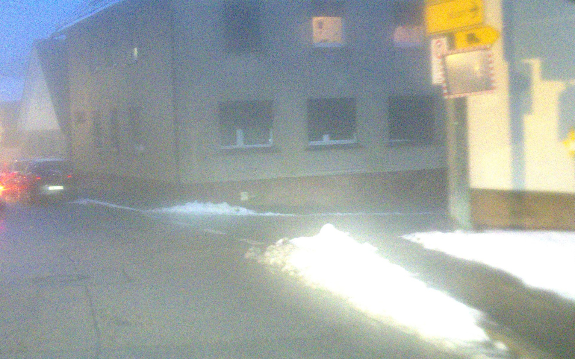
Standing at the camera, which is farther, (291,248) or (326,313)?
(291,248)

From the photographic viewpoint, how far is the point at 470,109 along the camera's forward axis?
15.5 meters

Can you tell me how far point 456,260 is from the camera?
1304 centimetres

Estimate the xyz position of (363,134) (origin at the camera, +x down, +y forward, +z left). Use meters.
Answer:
(-1.30, 32.41, -2.47)

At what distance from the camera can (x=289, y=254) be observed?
578 inches

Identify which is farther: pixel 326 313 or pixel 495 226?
pixel 495 226

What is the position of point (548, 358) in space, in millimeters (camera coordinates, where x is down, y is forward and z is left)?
(1360, 7668, -1966)

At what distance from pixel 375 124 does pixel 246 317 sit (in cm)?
2267

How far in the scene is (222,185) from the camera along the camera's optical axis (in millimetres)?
30327

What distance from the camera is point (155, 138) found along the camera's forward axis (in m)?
33.0

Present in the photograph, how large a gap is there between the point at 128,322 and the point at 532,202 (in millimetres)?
8481

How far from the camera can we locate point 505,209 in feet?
56.0

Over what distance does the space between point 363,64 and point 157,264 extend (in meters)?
18.1

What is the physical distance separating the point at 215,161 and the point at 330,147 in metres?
3.76

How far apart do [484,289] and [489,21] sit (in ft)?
18.6

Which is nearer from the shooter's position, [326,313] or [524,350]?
[524,350]

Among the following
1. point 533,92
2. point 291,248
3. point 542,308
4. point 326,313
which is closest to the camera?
point 542,308

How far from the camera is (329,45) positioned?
31.7 metres

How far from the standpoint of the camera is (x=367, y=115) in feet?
106

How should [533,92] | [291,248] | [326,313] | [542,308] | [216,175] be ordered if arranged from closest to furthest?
[542,308], [326,313], [291,248], [533,92], [216,175]

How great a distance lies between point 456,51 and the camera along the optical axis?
612 inches

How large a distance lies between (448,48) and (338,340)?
8.47 metres

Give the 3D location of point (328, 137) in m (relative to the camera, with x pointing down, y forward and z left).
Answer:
(-1.18, 31.95, -1.35)
